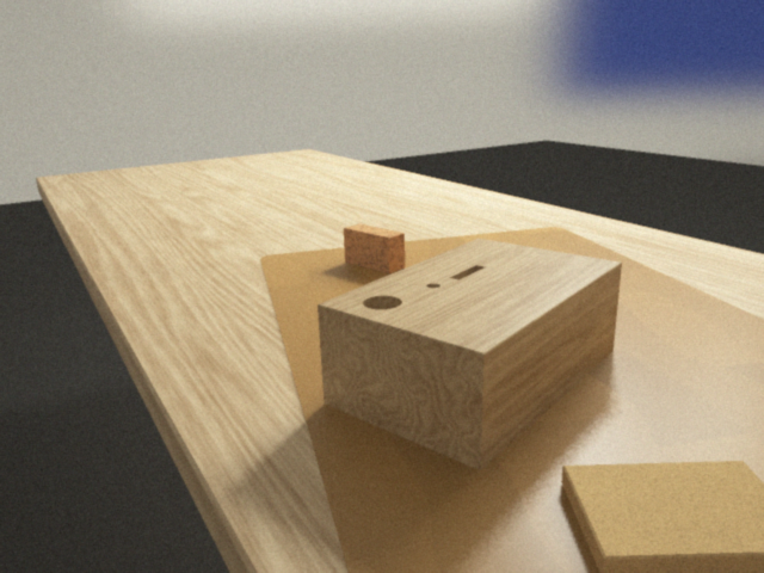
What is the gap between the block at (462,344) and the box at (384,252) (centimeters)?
12.0
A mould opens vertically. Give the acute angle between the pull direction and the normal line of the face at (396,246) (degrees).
90
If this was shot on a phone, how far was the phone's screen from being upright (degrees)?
19
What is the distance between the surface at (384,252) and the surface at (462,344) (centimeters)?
28.6
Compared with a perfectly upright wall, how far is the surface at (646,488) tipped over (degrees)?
90
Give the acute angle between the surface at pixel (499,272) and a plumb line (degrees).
90
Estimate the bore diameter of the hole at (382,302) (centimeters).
2.1
